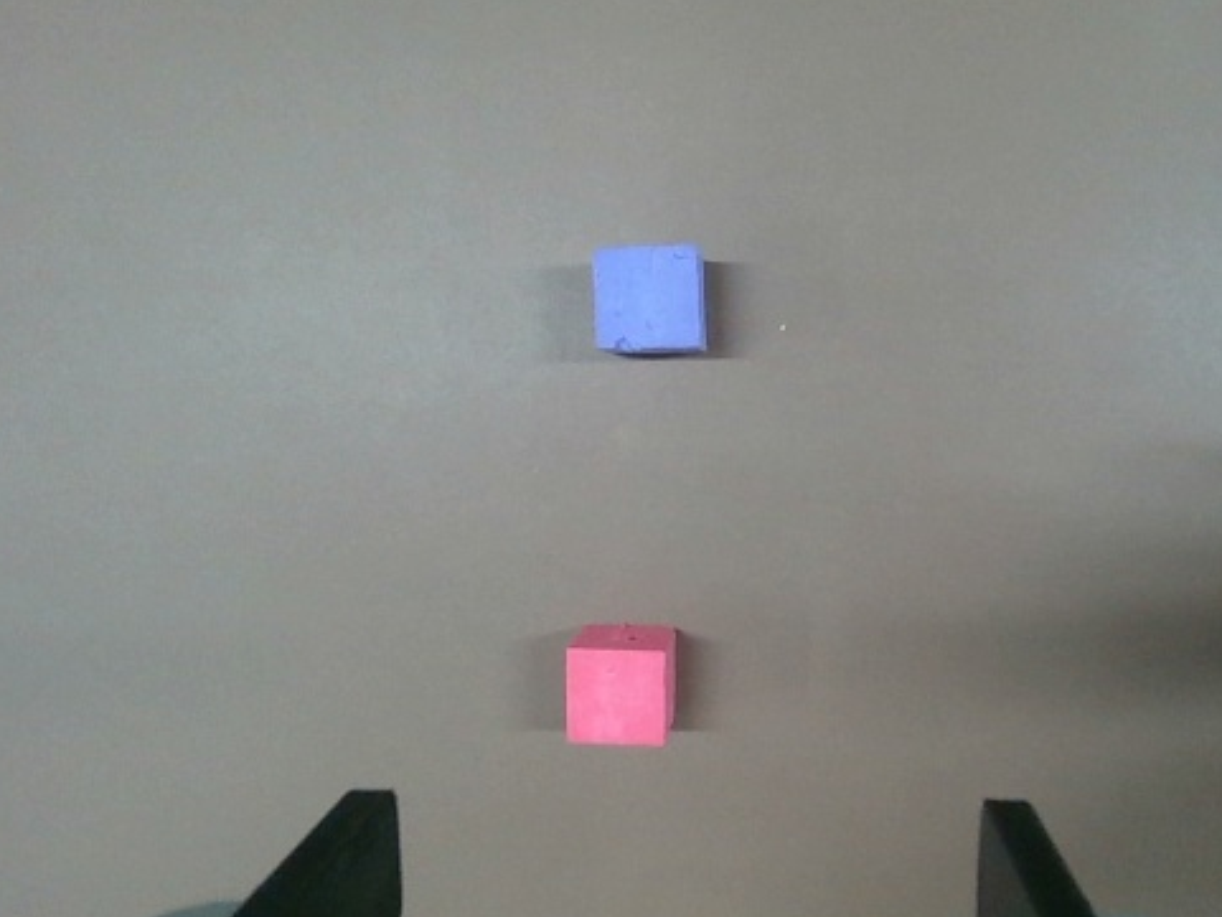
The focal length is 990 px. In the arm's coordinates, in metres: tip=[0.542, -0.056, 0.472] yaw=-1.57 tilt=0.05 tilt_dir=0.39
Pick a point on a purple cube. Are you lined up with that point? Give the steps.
Purple cube: at (646, 283)
Spot straight below the gripper: (751, 545)
Error right in the image ≈ -0.057 m
Error up in the image ≈ 0.160 m
Image right, in the arm's axes = (cos(yaw), sin(yaw)) = (cos(-1.57), sin(-1.57)) = (0.001, -1.000)
Image up, in the arm's axes = (-sin(yaw), cos(yaw)) = (1.000, 0.001)
Move = error right * image right + error up * image up = -0.057 * (0.001, -1.000) + 0.160 * (1.000, 0.001) = (0.160, 0.057) m
Target = tip + move = (0.542, -0.056) + (0.160, 0.057) = (0.702, 0.001) m
Length of the move = sqrt(0.160^2 + 0.057^2) = 0.170 m
Lined up (within 0.02 m)? 0.170 >= 0.02, so no
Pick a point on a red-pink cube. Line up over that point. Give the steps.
Red-pink cube: at (618, 664)
Spot straight below the gripper: (751, 545)
Error right in the image ≈ -0.079 m
Error up in the image ≈ -0.065 m
Image right, in the arm's axes = (cos(yaw), sin(yaw)) = (cos(-1.57), sin(-1.57)) = (0.001, -1.000)
Image up, in the arm's axes = (-sin(yaw), cos(yaw)) = (1.000, 0.001)
Move = error right * image right + error up * image up = -0.079 * (0.001, -1.000) + (-0.065) * (1.000, 0.001) = (-0.065, 0.079) m
Target = tip + move = (0.542, -0.056) + (-0.065, 0.079) = (0.477, 0.023) m
Length of the move = sqrt((-0.065)^2 + 0.079^2) = 0.102 m
Lined up already (within 0.02 m)? 0.102 >= 0.02, so no
